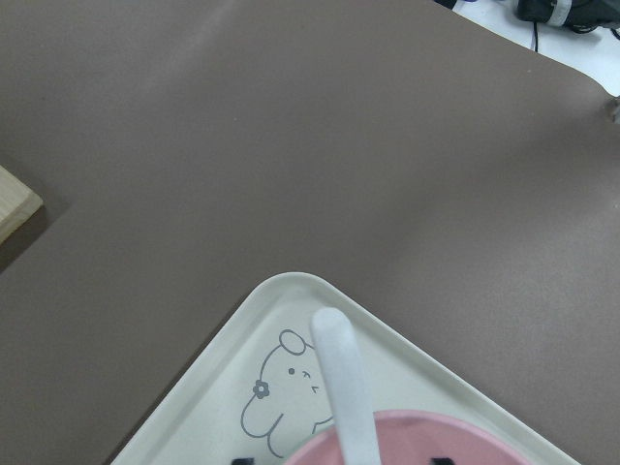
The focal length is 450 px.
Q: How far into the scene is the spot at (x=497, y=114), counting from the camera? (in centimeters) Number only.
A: 36.3
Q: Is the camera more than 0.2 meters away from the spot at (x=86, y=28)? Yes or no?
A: Yes
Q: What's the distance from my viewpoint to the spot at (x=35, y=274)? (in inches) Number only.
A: 11.3
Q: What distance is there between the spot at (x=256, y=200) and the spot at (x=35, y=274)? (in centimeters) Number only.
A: 14.9
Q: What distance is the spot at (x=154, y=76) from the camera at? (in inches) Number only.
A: 14.0
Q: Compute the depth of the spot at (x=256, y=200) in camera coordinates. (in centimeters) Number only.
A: 31.8
